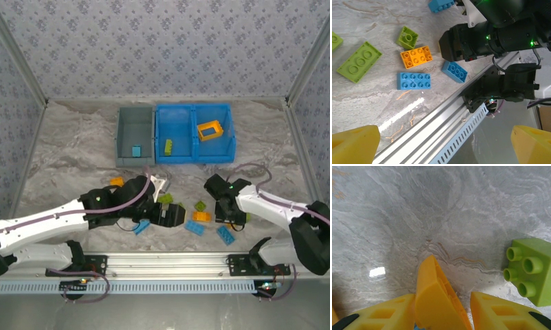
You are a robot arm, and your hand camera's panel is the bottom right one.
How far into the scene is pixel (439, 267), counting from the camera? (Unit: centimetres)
7.9 centimetres

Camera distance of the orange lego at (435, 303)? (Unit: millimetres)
67 millimetres

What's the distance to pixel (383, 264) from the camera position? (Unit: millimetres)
88 millimetres

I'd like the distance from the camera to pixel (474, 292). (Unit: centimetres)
8.7 centimetres

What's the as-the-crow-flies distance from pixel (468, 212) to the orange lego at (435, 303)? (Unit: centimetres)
5.6 centimetres

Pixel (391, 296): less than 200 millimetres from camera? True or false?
true

